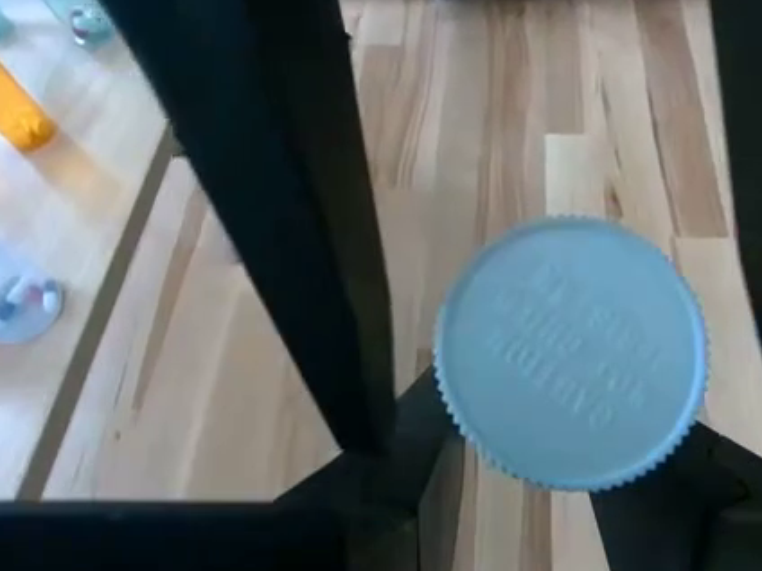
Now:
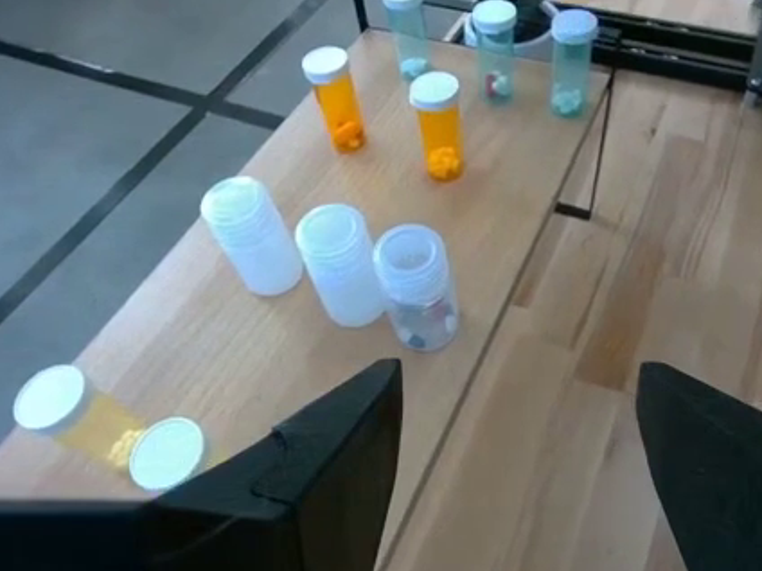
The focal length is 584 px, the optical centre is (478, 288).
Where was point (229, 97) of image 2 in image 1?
out of view
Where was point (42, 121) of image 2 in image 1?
out of view
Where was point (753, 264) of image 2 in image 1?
[467, 153]
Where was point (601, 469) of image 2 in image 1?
hidden
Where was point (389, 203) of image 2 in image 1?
out of view
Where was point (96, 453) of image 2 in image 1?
out of view
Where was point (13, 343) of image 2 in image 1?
out of view
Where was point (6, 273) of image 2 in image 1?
out of view
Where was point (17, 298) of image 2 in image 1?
out of view
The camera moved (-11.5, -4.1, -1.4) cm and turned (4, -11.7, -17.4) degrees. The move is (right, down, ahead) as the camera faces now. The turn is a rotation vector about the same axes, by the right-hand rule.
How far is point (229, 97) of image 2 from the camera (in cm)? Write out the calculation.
Match in image 1: out of view, so can't triangulate
Estimated depth: about 205.4 cm
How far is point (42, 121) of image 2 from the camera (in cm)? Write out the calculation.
Match in image 1: out of view, so can't triangulate
Estimated depth: about 205.7 cm
